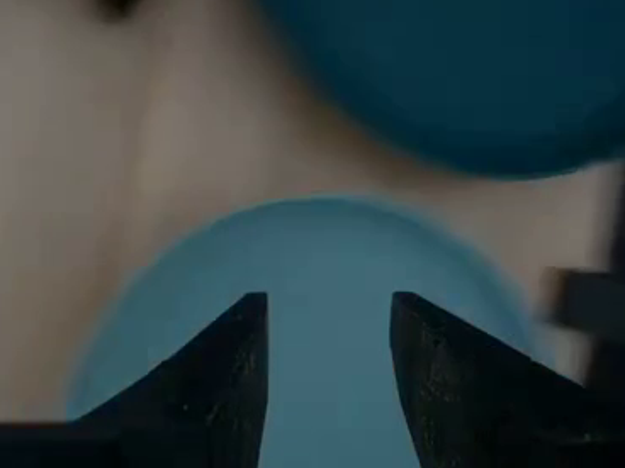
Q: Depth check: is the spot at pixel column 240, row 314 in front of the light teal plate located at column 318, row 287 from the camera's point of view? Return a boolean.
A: true
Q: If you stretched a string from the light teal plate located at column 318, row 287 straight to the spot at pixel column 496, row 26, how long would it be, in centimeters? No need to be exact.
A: 13cm
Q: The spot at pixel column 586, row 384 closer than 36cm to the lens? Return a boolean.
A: true
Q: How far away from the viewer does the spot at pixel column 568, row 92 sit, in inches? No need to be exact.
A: 9in
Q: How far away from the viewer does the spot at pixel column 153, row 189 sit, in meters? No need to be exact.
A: 0.20m
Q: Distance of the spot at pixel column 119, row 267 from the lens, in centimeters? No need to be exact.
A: 20cm
